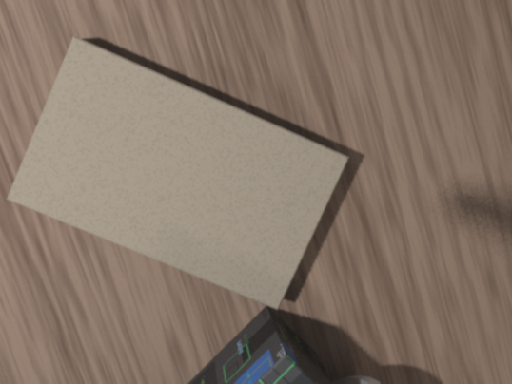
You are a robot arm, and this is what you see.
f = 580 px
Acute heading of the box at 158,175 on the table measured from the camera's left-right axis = 24°
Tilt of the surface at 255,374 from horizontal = 90°
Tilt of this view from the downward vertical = 13°
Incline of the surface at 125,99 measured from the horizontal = 0°
